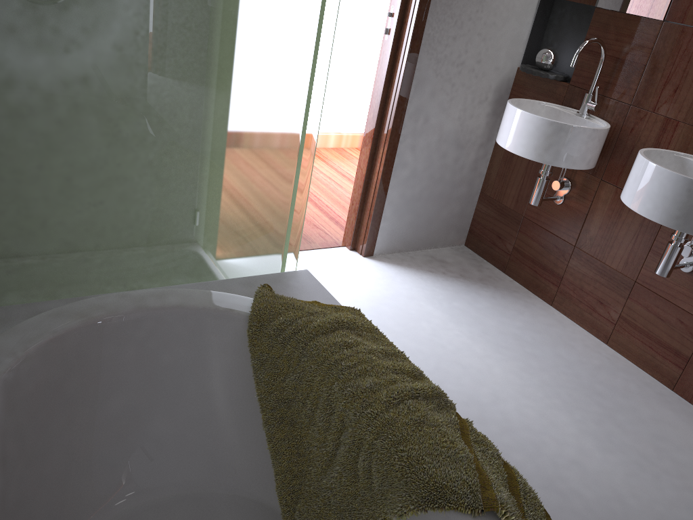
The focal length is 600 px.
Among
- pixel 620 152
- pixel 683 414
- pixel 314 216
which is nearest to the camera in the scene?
pixel 683 414

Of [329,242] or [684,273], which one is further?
[329,242]

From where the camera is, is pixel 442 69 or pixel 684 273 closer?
pixel 684 273

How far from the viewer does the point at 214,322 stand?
4.69ft

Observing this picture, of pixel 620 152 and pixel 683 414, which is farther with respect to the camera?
pixel 620 152

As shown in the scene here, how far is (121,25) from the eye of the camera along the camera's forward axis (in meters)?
1.21

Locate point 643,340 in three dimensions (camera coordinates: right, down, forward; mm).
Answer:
(1210, 329, 2441)

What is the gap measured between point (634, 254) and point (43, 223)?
2.15 metres

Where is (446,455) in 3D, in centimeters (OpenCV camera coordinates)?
(18, 36, 110)

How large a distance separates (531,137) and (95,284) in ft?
5.48

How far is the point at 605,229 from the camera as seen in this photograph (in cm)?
254

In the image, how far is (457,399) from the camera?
6.80ft

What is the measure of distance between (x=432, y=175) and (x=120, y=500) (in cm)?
202

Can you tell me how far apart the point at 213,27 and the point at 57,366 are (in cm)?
79

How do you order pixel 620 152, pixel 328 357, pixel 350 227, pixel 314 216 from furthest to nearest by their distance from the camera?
pixel 314 216, pixel 350 227, pixel 620 152, pixel 328 357

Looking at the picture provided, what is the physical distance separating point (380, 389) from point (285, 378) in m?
0.25

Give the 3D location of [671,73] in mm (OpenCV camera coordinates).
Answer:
(1214, -698, 2245)

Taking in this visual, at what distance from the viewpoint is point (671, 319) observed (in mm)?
2338

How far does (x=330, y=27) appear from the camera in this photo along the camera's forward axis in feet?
4.73

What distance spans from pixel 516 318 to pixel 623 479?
0.90 metres

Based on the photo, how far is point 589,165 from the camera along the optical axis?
7.77 feet

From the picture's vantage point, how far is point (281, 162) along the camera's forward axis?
1.55m

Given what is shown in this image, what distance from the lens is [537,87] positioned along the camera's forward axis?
276cm
